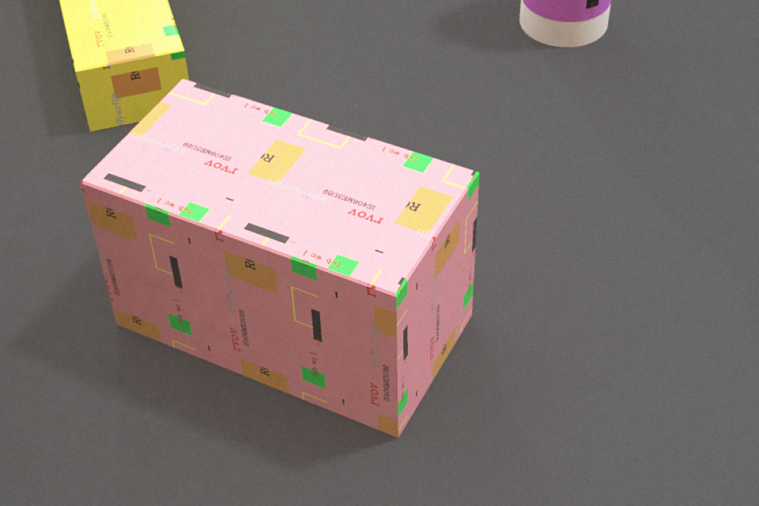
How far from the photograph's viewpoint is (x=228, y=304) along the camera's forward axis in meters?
0.438

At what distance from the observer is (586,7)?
594 millimetres

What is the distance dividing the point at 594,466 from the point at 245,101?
0.609ft

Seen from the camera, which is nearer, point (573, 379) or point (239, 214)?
point (239, 214)

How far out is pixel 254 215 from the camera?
417mm

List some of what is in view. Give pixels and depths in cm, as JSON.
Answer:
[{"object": "box", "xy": [288, 251], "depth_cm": 40.4}]

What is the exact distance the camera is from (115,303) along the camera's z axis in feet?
1.558

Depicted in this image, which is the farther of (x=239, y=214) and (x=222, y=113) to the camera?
(x=222, y=113)

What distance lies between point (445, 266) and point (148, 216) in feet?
0.345

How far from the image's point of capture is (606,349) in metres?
0.473

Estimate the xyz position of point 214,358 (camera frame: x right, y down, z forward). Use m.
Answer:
(-0.063, 0.040, 0.468)

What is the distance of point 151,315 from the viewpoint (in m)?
0.468

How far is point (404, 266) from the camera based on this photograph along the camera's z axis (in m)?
0.398

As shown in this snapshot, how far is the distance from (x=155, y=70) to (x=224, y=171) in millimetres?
143

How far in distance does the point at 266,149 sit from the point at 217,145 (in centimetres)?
1.8

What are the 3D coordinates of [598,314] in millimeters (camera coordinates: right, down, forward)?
(87, 24, 486)

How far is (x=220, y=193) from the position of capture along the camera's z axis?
425 mm

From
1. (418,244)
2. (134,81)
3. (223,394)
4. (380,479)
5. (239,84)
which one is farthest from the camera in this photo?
(239,84)
